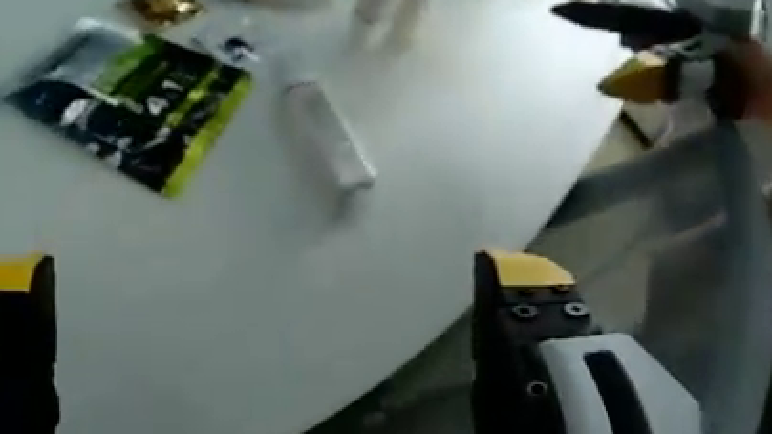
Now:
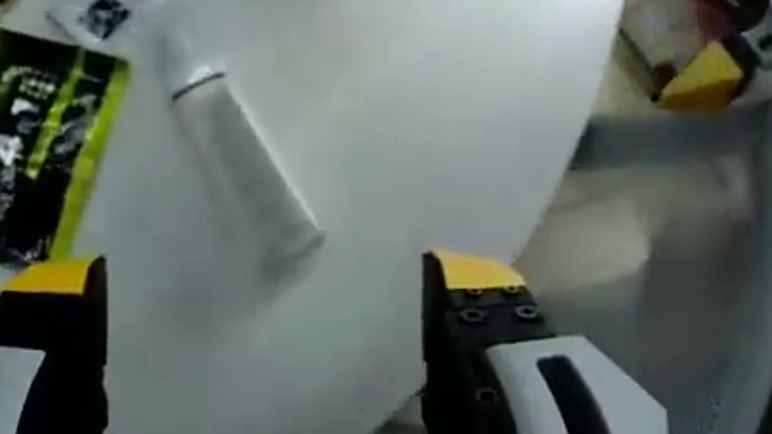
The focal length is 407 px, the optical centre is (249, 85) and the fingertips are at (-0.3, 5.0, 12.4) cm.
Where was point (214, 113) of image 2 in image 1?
[311, 102]
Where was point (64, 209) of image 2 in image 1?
[188, 150]
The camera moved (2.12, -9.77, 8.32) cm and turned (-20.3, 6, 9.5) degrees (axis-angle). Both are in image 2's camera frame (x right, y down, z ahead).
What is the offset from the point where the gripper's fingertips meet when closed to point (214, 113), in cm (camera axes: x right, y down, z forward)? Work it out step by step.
Match in image 1: (311, 102)
Lens distortion: small
Without the rotation = (311, 102) rotated by (20.3, -6, -9.5) degrees = (259, -53)
Disparity in y = -53 - 113 = -166 px
Pixels from centre = -53 - 85 = -138 px
Depth = (focal length * move down - pixels from centre * move ahead) / disparity = (407 * (-9.77) - (-138) * 8.32) / (-166) = (-3976.39 - (-1148.16)) / (-166) = -2828.23 / (-166) = 17.0 cm
Right of the camera = (x - centre x) * depth / focal length = (214 - 249) * 17.0 / 407 = -1.5 cm
Down from the camera = (y - centre y) * depth / focal length = (113 - 85) * 17.0 / 407 = 1.2 cm
From the fingertips = (right, down, depth) - fingertips = (-1.5, 1.2, 17.0) - (-0.3, 5.0, 12.4) = (-1.2, -3.8, 4.6) cm
Would the fingertips close on that exact spot? no
